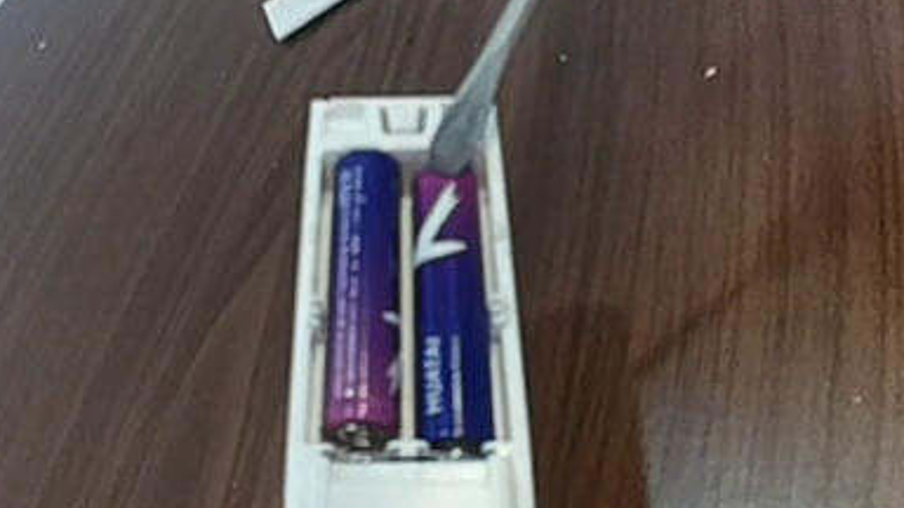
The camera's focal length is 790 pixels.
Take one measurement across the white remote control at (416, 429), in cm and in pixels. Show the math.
Actual size ≈ 2.9 cm
Endpoints: (286, 429), (528, 429)
Size in the image = 528 − 286 = 242 px
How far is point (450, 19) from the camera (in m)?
0.243
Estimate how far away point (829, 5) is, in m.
0.171
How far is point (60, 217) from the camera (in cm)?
29.7
